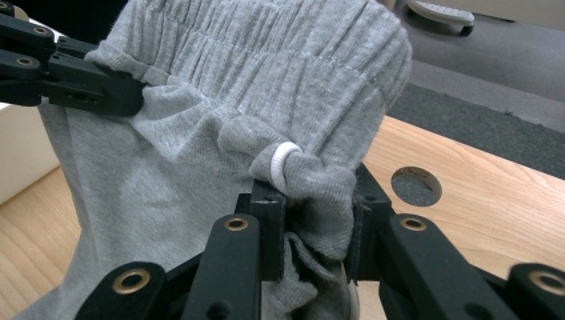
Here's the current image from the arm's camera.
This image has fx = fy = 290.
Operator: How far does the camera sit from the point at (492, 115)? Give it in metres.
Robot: 1.186 m
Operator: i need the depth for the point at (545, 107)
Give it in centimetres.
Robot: 120.3 cm
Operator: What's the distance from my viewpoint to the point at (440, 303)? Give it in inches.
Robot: 1.8 in
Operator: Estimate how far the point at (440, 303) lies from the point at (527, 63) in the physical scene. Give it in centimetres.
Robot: 185.6 cm
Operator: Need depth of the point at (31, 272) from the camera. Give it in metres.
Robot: 0.256 m
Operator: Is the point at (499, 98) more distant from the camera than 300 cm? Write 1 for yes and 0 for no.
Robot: 0
